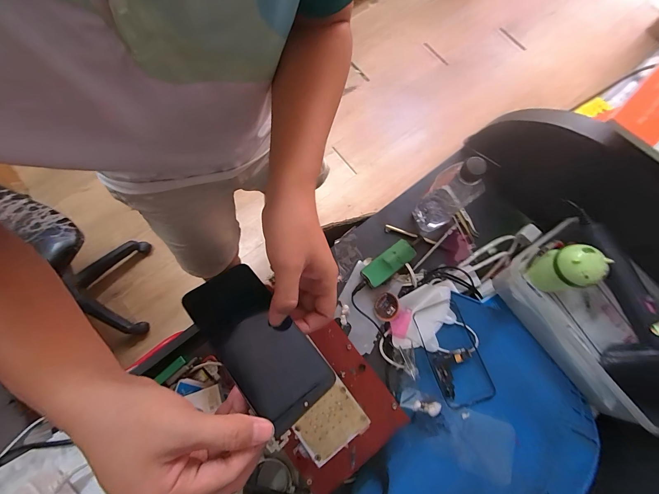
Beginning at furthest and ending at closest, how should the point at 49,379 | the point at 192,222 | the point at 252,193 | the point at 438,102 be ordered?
the point at 438,102 → the point at 252,193 → the point at 192,222 → the point at 49,379

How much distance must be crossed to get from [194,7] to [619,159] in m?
0.530

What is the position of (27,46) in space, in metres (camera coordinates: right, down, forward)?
(-0.195, -0.130, 0.192)

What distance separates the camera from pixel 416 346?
48.2 centimetres

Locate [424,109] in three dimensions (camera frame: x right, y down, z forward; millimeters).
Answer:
(511, -740, 1602)

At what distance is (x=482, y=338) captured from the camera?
17.93 inches

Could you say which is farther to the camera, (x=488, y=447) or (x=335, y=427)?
(x=488, y=447)

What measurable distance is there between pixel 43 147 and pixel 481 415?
0.598 meters

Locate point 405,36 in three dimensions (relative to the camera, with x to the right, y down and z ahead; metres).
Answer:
(0.430, -1.189, 1.676)

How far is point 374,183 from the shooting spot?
157.3 centimetres

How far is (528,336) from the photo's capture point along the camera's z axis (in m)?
0.444

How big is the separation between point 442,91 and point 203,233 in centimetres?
153.8

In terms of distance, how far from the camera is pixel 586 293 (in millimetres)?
442

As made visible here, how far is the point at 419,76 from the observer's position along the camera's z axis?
1.632m

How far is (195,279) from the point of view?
4.757ft

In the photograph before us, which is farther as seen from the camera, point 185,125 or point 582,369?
point 582,369

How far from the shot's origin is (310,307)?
32.6cm

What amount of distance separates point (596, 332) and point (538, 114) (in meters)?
0.326

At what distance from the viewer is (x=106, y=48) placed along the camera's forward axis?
0.728 feet

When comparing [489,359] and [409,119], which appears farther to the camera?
[409,119]

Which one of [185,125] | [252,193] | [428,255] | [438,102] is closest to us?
[185,125]

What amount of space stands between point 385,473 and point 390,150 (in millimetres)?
1462

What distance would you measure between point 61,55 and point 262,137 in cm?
31.9
